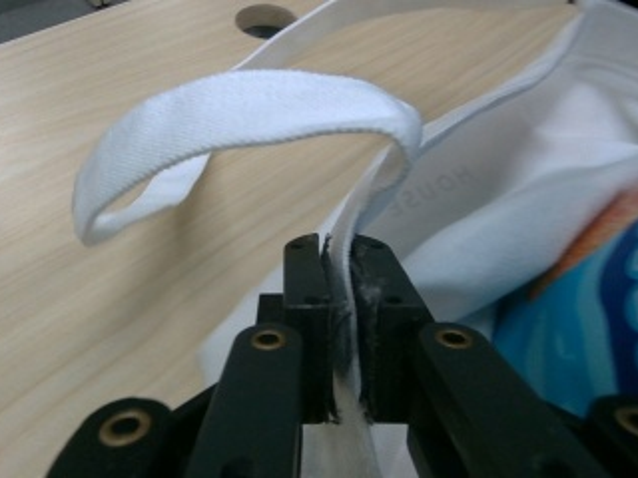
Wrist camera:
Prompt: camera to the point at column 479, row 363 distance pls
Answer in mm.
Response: 66

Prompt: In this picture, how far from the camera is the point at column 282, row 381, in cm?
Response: 6.2

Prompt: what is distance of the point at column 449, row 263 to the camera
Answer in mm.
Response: 180

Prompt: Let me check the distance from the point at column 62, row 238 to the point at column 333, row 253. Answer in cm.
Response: 16.9

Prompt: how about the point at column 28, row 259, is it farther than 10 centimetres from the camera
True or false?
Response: true

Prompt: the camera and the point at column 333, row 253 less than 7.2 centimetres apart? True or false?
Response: false

